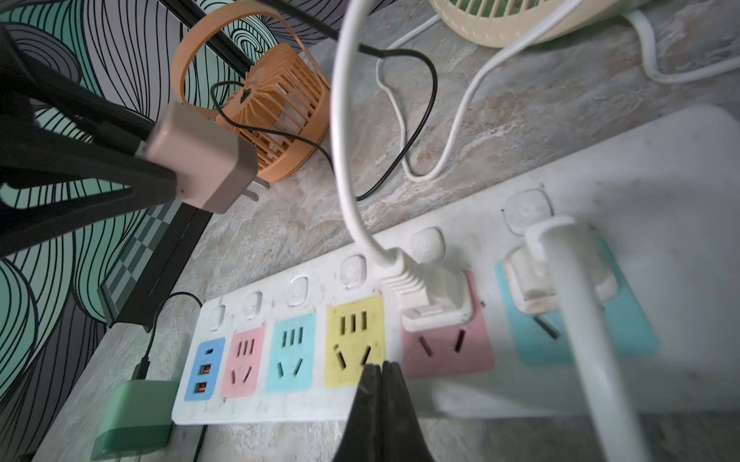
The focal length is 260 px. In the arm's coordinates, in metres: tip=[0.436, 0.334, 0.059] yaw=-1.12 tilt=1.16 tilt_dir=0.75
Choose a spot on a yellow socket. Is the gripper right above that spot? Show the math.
Yellow socket: pixel (354, 339)
Going straight down, the gripper lands at: (399, 380)
Error right in the image ≈ -0.022 m
Error up in the image ≈ 0.016 m
Image right, in the arm's axes = (cos(yaw), sin(yaw)) = (cos(-1.12), sin(-1.12)) = (0.436, -0.900)
Image up, in the arm's axes = (-sin(yaw), cos(yaw)) = (0.900, 0.436)
Move = error right × image right + error up × image up = -0.022 × (0.436, -0.900) + 0.016 × (0.900, 0.436) = (0.005, 0.027) m
New position = tip + move = (0.436, 0.334) + (0.005, 0.027) = (0.441, 0.361) m
Distance to move = √(0.005² + 0.027²) = 0.027 m
Lined up (within 0.02 m)? 0.027 ≥ 0.02, so no
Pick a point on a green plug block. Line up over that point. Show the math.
Green plug block: pixel (131, 415)
Going straight down, the gripper lands at: (399, 380)
Error right in the image ≈ -0.242 m
Error up in the image ≈ -0.013 m
Image right, in the arm's axes = (cos(yaw), sin(yaw)) = (cos(-1.12), sin(-1.12)) = (0.436, -0.900)
Image up, in the arm's axes = (-sin(yaw), cos(yaw)) = (0.900, 0.436)
Move = error right × image right + error up × image up = -0.242 × (0.436, -0.900) + (-0.013) × (0.900, 0.436) = (-0.117, 0.212) m
New position = tip + move = (0.436, 0.334) + (-0.117, 0.212) = (0.319, 0.546) m
Distance to move = √((-0.117)² + 0.212²) = 0.242 m
Already lined up (within 0.02 m)? 0.242 ≥ 0.02, so no
